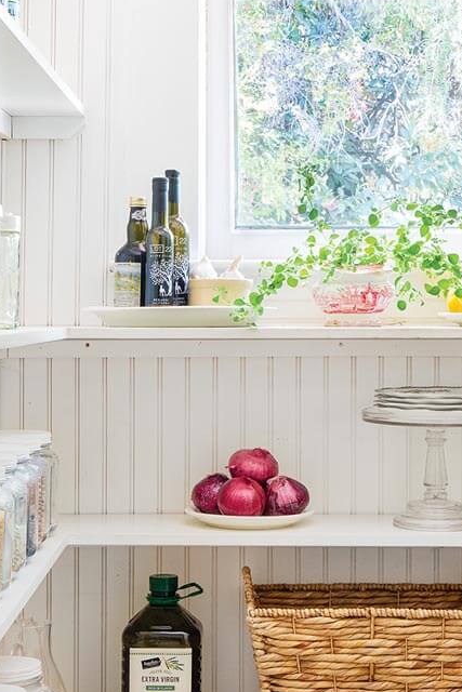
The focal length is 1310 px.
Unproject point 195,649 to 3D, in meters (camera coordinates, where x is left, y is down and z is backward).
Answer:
(0.07, 0.58, -2.55)

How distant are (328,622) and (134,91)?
3.78 ft

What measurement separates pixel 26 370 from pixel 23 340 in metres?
0.97

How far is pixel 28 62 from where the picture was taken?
1989 millimetres

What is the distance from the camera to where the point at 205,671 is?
2753 millimetres

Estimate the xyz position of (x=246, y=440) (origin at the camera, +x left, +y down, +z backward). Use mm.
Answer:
(-32, 195, -2732)

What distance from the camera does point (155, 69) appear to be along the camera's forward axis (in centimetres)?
274

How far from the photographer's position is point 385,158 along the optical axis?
2830 millimetres

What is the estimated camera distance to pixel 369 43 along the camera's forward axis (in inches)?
111

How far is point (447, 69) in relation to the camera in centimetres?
282

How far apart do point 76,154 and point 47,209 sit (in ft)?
0.43

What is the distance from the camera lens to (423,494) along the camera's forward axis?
2.69 m

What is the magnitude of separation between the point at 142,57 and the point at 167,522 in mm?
965

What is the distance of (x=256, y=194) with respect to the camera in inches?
112

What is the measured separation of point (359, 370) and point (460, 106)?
0.63m

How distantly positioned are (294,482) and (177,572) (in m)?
0.37

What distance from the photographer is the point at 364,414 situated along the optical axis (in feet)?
8.28

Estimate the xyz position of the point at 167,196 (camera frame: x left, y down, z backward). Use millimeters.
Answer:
(128, -300, -2620)
